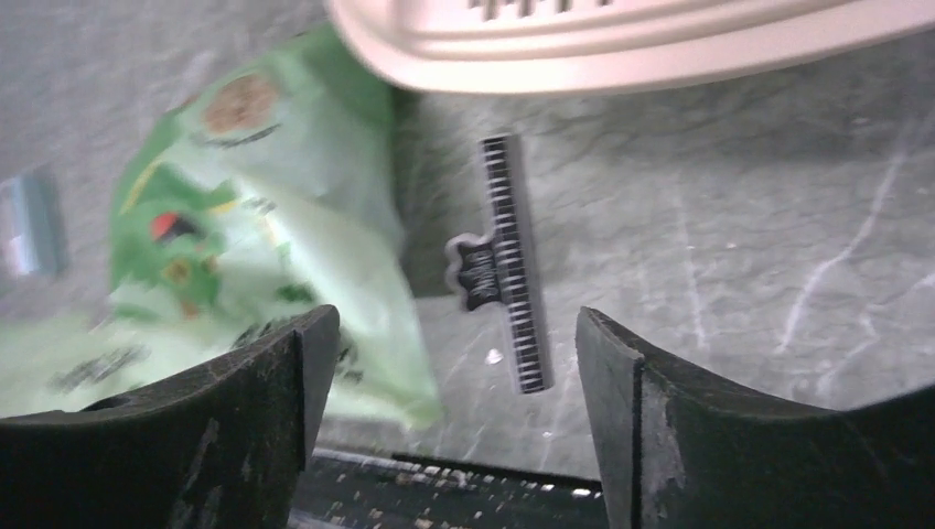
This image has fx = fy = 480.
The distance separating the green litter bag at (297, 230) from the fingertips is 0.100m.
